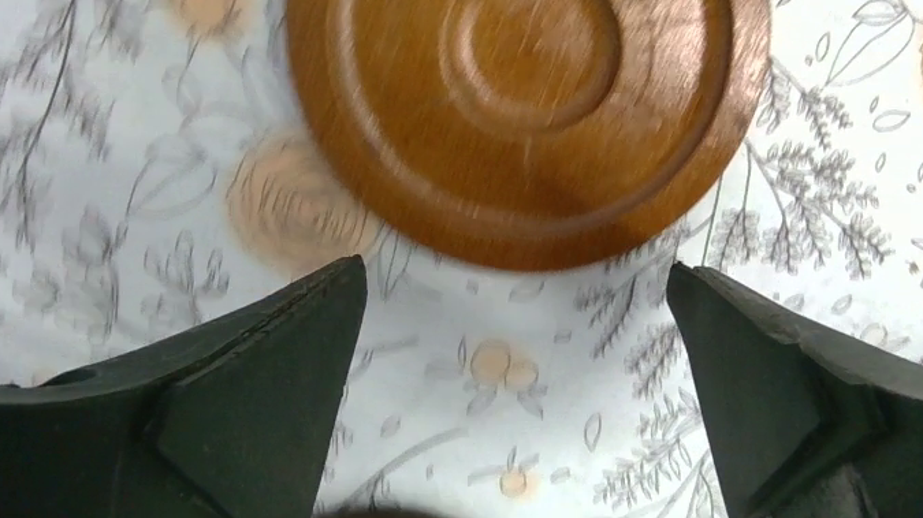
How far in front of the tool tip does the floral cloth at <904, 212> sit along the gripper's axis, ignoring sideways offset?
0.9 inches
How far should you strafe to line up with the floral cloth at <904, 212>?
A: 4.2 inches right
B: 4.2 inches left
A
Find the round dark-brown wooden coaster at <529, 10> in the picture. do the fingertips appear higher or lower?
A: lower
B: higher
A
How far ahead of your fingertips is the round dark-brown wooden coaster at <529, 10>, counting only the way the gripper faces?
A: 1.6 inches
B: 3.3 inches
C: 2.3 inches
A
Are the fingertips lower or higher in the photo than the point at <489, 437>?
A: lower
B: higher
B
